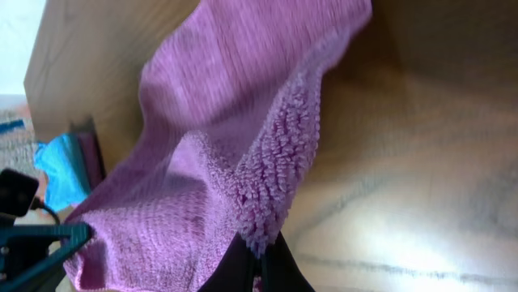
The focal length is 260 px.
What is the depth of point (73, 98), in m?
0.550
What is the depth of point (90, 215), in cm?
23.5
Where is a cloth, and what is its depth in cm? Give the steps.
Pixel: (58, 156)
Edge pixels: (52, 140), (71, 204)
Apparent size = √((71 - 52)² + (204 - 140)²) = 67 px
Actual size ≈ 12.1 cm
Depth = focal length × actual size / apparent size = 260 × 12.1 / 67 = 47.0 cm
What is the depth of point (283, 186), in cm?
8.8
